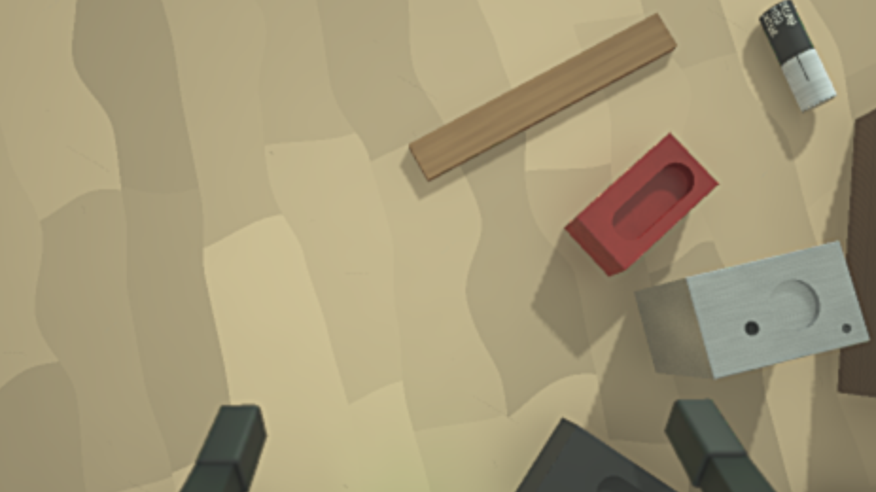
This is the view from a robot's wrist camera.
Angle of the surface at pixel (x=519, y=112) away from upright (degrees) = 90
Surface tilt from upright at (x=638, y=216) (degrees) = 89
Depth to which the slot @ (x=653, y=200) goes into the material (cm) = 0.8
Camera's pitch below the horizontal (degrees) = 79
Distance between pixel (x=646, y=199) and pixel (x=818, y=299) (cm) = 9.8
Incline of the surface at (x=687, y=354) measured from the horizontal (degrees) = 90
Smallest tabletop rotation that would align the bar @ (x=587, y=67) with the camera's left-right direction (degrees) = 29
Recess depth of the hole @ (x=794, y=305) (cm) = 0.3
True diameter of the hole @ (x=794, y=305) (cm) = 2.5
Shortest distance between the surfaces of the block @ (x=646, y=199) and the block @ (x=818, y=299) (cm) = 1.6
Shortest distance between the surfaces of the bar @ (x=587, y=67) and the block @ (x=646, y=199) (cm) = 4.7
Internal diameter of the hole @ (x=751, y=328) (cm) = 0.7
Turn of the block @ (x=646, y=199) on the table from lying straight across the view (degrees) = 42
